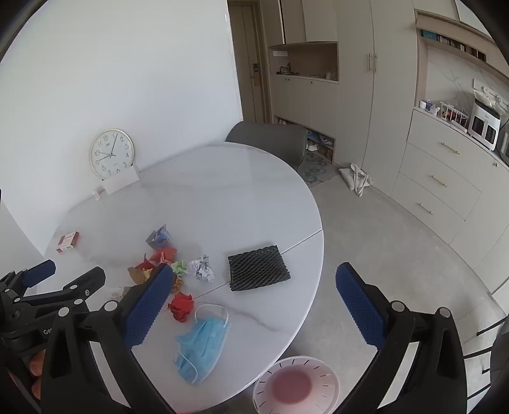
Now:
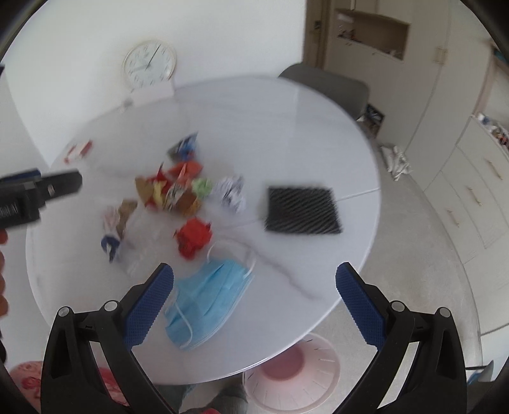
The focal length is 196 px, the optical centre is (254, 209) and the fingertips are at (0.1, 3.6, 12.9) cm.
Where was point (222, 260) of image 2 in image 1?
[205, 318]
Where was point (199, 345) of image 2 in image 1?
[204, 379]
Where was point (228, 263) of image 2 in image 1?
[210, 319]
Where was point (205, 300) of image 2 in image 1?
[199, 346]
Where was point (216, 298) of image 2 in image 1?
[206, 344]
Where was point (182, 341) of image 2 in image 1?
[192, 378]
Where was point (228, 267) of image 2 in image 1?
[211, 322]
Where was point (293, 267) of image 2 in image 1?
[257, 312]
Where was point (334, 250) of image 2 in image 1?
[286, 293]
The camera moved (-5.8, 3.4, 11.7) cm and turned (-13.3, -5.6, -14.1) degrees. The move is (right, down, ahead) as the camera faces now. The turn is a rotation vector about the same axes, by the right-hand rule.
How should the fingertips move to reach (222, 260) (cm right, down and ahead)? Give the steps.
In image 1: (205, 318)
Lens distortion: too large to triangulate
Depth by eye ≈ 29.3 cm
Right of the camera ≈ -4.9 cm
Down from the camera ≈ 7.8 cm
Offset = (right, down, depth) - fingertips = (-4.9, 7.8, 29.3) - (0.1, 3.6, 12.9) = (-5.0, 4.2, 16.4) cm
Between the fingers? no
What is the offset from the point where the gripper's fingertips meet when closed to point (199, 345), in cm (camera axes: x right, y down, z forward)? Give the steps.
In image 1: (204, 379)
Lens distortion: too large to triangulate
Depth by eye ≈ 22.5 cm
Right of the camera ≈ -7.9 cm
Down from the camera ≈ 19.6 cm
Offset = (right, down, depth) - fingertips = (-7.9, 19.6, 22.5) - (0.1, 3.6, 12.9) = (-8.0, 16.0, 9.6) cm
Between the fingers? no
